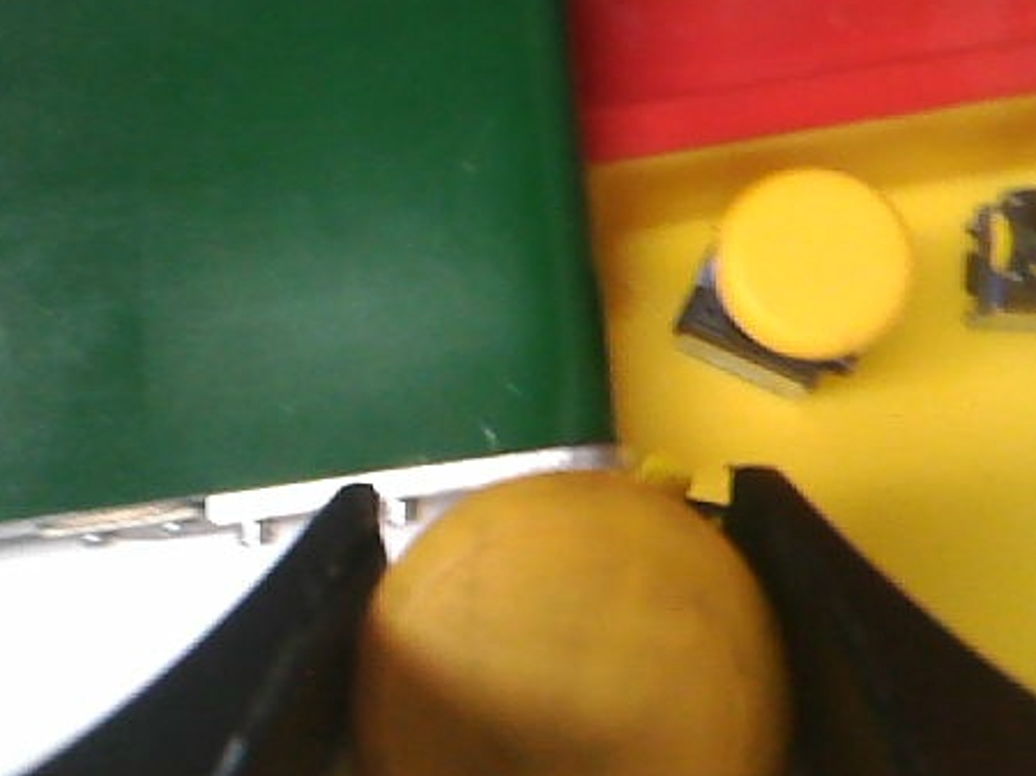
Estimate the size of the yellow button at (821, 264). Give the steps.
Real span ~ 3.6 cm
Endpoints: (717, 264), (910, 264)
Span in the image = 910 - 717 = 193 px
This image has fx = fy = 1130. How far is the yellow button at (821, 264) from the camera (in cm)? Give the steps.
Depth = focal length * real span / span in the image = 1130 * 3.6 / 193 = 21.1 cm
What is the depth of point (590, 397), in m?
0.22
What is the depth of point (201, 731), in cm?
7.2
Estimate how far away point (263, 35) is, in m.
0.24
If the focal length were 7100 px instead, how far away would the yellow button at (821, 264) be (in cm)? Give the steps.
Depth = focal length * real span / span in the image = 7100 * 3.6 / 193 = 132.4 cm
